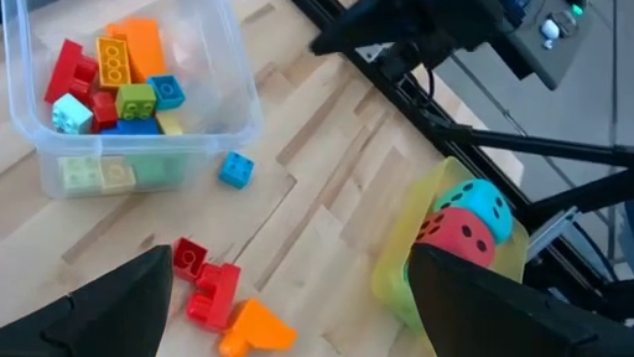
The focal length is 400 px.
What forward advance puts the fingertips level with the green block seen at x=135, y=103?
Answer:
approx. 30.2 centimetres
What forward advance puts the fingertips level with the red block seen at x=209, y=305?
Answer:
approx. 22.9 centimetres
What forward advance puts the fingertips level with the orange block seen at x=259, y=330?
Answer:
approx. 22.8 centimetres
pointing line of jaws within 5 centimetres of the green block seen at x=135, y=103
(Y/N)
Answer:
N
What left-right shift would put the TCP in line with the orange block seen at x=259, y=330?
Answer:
left: 1.0 centimetres
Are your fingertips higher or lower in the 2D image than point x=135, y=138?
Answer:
lower
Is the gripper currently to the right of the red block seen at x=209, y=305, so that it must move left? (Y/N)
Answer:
Y
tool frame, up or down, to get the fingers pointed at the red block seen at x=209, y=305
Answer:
down
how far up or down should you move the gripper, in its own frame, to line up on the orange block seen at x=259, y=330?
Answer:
down: 20.9 centimetres
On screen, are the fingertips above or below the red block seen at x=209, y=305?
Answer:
above
